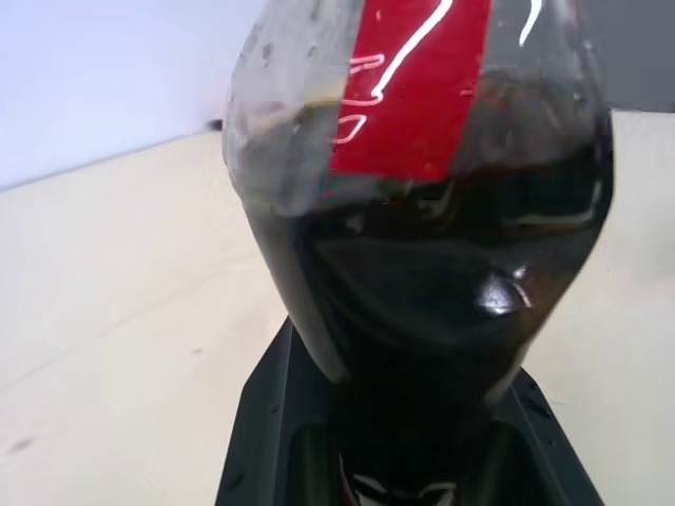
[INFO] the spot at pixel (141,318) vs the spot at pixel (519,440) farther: the spot at pixel (141,318)
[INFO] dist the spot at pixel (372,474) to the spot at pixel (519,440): 2 centimetres
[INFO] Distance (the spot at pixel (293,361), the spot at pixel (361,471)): 2 centimetres
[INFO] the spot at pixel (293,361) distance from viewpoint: 7 centimetres
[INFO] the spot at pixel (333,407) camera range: 7 centimetres
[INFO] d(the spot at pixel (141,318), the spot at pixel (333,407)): 24 centimetres
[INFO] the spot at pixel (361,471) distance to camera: 6 centimetres
